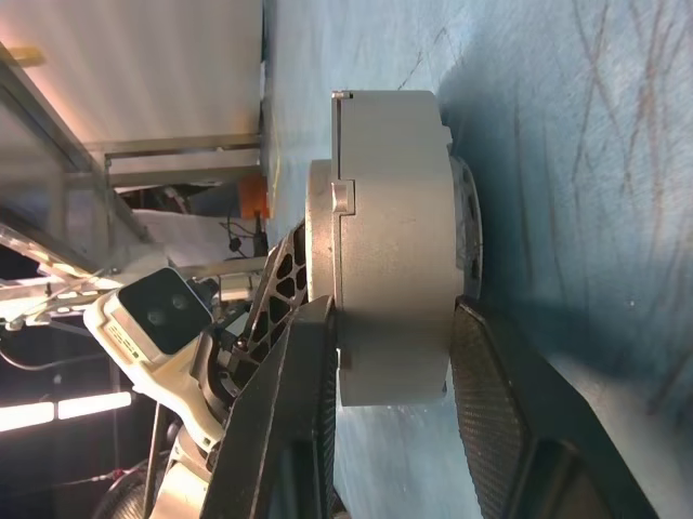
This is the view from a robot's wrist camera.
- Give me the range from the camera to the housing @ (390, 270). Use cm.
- 9.0 cm
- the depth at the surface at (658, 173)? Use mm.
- 69 mm
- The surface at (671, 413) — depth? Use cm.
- 7.1 cm
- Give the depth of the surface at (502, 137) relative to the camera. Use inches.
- 4.2 in
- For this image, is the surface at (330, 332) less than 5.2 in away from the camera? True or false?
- True
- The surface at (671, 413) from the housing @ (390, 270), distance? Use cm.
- 5.4 cm
